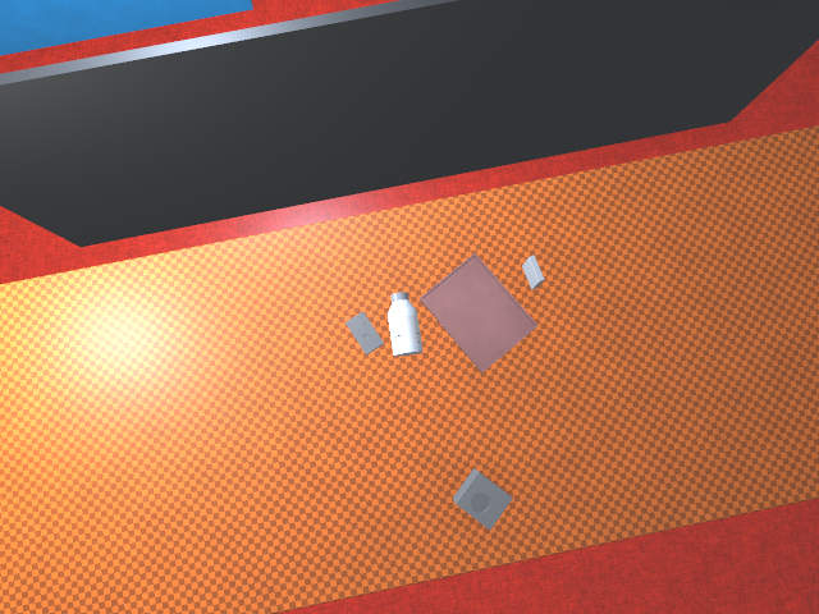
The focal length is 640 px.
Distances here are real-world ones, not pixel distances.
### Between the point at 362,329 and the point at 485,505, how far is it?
approximately 35.3 centimeters

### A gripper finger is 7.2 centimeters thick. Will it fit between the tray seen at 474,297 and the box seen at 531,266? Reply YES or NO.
NO

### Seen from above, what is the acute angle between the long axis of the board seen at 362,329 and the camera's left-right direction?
approximately 56 degrees

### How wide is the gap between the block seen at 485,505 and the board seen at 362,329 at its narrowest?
approximately 25.8 centimeters

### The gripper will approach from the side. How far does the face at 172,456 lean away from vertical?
approximately 90 degrees

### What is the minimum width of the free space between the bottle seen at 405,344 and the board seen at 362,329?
approximately 1.6 centimeters

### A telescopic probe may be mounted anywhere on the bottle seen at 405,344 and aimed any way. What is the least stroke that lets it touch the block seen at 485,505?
approximately 21.1 centimeters

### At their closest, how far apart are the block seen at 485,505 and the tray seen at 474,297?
approximately 15.9 centimeters

